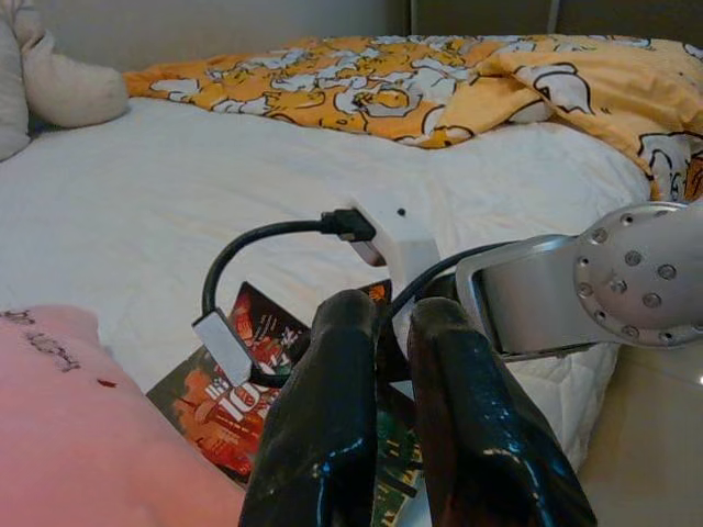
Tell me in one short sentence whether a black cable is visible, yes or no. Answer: Yes, a black cable is visible.
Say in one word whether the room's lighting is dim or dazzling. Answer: Dim
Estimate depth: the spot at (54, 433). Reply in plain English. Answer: I'd say 0.196 m.
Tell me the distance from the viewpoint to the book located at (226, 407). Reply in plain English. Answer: 0.313 m.
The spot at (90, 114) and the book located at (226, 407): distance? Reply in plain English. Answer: Roughly 0.944 m in a straight line.
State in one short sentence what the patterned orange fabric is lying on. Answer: The patterned orange fabric is lying on the bed.
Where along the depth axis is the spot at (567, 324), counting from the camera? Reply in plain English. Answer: 0.200 m from the camera.
